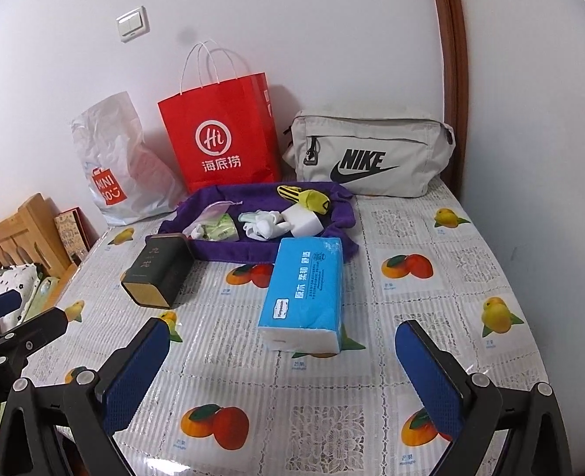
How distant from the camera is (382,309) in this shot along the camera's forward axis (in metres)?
0.34

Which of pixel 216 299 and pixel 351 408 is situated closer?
pixel 351 408

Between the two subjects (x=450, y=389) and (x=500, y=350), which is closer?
(x=450, y=389)

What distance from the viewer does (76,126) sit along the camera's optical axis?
0.42 metres

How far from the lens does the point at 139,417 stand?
0.24 metres

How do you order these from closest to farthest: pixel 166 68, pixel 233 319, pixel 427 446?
pixel 427 446 → pixel 233 319 → pixel 166 68

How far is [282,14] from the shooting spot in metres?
0.47

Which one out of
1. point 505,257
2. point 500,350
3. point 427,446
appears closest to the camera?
point 427,446

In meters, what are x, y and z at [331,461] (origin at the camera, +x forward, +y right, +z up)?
(0.194, 0.041, -0.217)

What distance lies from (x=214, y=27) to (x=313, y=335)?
0.69 metres

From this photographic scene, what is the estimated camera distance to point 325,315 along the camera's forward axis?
280mm

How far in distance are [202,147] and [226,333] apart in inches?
16.40

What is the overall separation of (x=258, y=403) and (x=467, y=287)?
0.33 meters

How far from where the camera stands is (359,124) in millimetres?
514

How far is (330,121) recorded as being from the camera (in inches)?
20.79

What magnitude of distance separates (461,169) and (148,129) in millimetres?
894

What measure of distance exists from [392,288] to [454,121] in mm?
535

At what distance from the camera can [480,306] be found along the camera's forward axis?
0.997 ft

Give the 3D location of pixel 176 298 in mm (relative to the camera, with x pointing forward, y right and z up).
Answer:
(404, -189, -99)

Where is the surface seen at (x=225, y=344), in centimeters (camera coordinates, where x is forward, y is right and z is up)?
(32.7, -8.7, -14.0)

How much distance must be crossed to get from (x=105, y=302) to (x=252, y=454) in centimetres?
39.0

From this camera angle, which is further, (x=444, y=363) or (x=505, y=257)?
(x=505, y=257)

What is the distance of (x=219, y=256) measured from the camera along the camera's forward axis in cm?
45.1
